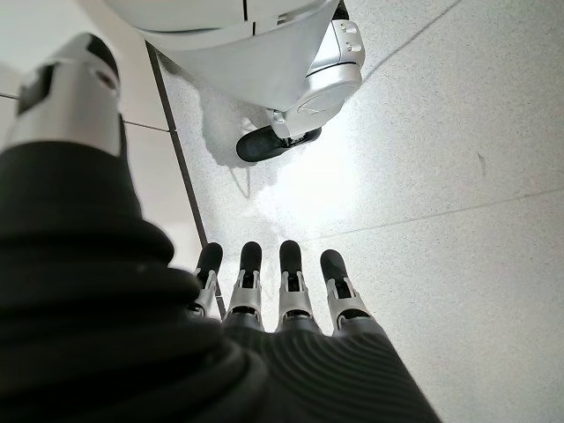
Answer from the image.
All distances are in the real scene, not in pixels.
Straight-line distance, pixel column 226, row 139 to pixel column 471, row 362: 0.743 m.
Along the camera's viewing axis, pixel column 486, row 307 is 0.627 m out.
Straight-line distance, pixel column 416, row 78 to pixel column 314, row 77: 0.424 m.
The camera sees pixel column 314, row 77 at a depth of 0.259 m.
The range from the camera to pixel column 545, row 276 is 0.615 m.
